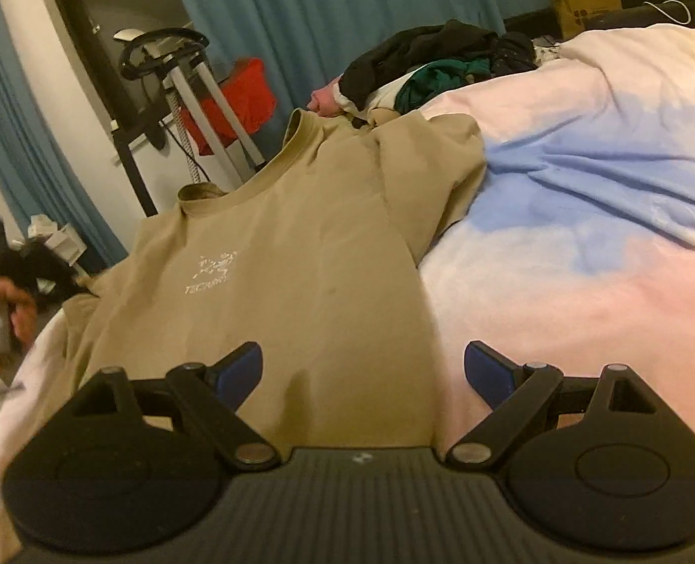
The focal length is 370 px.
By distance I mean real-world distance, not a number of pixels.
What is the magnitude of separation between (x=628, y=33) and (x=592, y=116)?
238 mm

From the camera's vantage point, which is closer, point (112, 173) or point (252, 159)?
point (252, 159)

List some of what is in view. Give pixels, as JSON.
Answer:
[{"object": "chest", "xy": [278, 269]}]

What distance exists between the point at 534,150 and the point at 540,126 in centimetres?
4.8

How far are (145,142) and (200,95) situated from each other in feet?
2.082

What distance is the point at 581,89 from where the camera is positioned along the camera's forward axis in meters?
0.292

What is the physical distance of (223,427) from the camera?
68 mm

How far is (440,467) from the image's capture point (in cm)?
5.6

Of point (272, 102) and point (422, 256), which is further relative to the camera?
point (272, 102)

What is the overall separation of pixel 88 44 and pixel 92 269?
1.182m

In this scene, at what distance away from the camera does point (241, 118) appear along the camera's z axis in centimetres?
100.3

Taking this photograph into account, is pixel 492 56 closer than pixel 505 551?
No

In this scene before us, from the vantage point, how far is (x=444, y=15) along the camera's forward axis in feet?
3.694

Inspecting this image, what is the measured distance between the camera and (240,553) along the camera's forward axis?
41mm

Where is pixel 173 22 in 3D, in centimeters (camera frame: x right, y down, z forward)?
(-81.1, -115.9, 123.6)

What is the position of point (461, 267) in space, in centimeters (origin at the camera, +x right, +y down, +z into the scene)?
(6.3, -0.8, 19.9)

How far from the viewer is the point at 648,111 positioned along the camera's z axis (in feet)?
0.727

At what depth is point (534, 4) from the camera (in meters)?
1.075
